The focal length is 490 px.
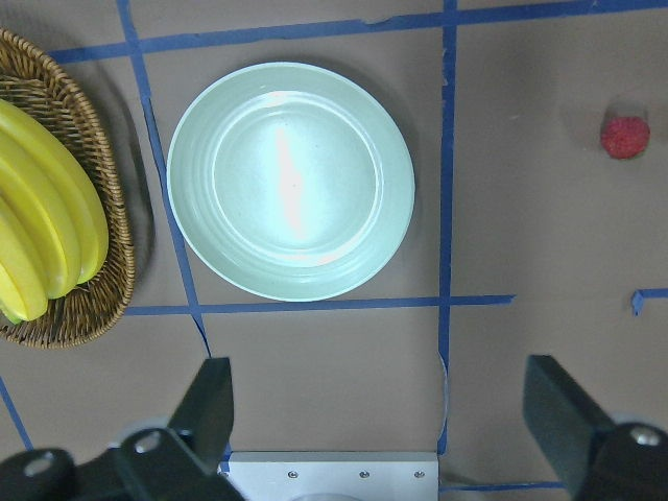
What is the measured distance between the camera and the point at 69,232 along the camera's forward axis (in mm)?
369

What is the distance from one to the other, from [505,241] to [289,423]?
295 millimetres

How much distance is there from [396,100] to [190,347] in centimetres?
30.9

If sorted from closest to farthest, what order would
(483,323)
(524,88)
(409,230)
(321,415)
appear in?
(524,88)
(409,230)
(483,323)
(321,415)

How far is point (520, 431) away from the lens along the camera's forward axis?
508mm

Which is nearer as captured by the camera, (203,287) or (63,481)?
(63,481)

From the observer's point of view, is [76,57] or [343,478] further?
[343,478]

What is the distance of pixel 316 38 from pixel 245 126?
0.086 metres

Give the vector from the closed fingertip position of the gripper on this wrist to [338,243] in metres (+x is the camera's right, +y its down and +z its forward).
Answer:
(-0.014, -0.043, 0.260)

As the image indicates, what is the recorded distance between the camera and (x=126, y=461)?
92 mm

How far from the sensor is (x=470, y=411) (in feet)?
1.642

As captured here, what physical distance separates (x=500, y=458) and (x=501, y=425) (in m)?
0.048

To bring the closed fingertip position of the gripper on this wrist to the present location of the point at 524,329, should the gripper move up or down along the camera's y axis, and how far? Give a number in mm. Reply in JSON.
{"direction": "down", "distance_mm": 36}

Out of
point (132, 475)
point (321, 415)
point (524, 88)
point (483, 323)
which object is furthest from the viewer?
point (321, 415)

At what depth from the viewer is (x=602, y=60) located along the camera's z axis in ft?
1.163

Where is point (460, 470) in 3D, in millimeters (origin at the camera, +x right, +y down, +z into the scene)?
(131, 243, 536)

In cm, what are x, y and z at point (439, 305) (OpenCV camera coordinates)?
(9.0, 5.2, 45.0)

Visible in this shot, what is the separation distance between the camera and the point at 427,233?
421 millimetres

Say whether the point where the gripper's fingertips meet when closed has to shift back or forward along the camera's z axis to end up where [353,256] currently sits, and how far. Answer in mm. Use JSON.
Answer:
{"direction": "forward", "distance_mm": 259}

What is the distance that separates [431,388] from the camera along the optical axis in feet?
1.611

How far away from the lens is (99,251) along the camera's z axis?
0.408 meters

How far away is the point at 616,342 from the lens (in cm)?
45.4

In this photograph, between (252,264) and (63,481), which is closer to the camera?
(63,481)

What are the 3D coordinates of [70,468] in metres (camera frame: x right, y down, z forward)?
(-0.053, 0.042, 0.094)

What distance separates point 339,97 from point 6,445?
1.843 ft

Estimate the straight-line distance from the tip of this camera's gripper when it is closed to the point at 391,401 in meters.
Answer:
0.365

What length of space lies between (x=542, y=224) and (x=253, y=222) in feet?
0.803
